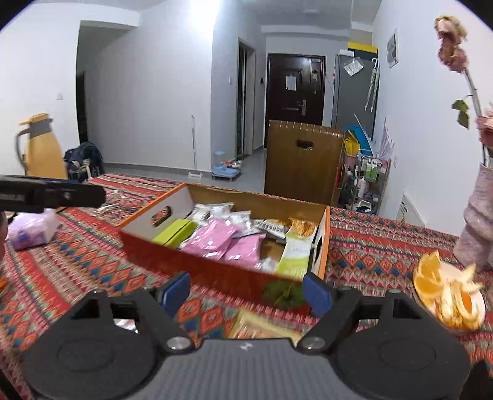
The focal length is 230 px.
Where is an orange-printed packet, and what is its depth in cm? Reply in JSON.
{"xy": [303, 228], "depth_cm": 43.4}
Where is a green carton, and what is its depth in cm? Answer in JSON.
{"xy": [174, 232], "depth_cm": 41.1}
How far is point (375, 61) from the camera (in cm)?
192.6
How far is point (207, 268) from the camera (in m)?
0.292
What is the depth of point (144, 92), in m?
2.639
